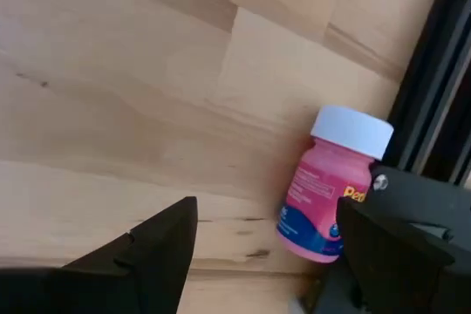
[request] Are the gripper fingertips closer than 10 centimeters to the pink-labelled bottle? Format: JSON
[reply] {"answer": true}
